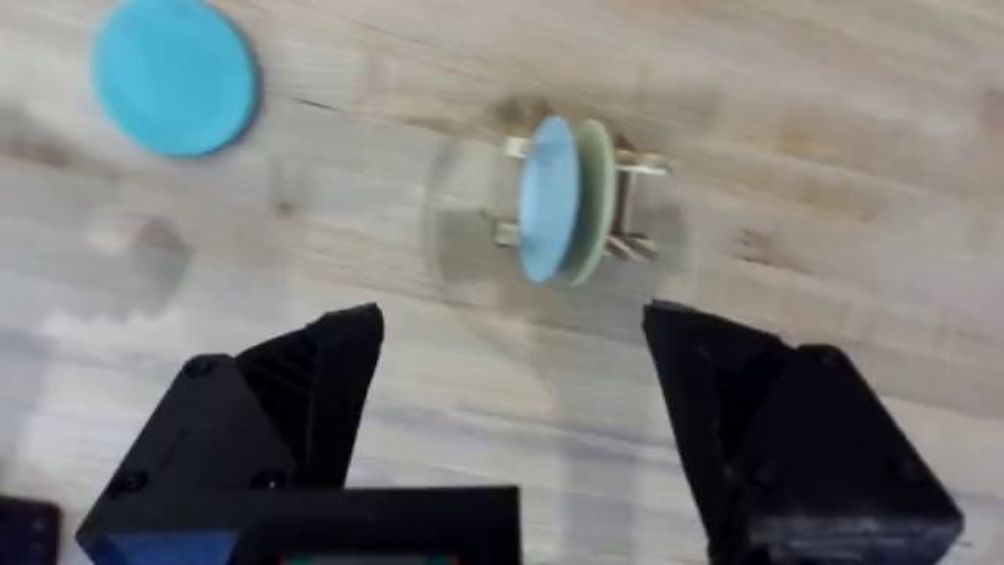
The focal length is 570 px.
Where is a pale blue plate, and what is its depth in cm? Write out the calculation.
Pixel: (552, 187)
Edge pixels: (549, 118), (549, 278)
Apparent size = 278 - 118 = 160 px
Real size ≈ 11.1 cm
Depth = focal length × real size / apparent size = 570 × 11.1 / 160 = 39.5 cm
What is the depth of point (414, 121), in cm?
44.7
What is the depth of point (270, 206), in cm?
45.4
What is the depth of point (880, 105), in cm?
46.7
